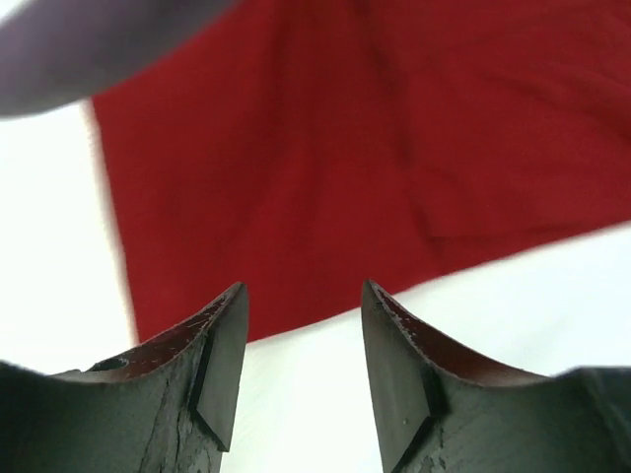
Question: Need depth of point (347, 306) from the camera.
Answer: 253 mm

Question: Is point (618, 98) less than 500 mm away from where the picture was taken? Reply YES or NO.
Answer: YES

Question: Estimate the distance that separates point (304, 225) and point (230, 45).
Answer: 130 mm

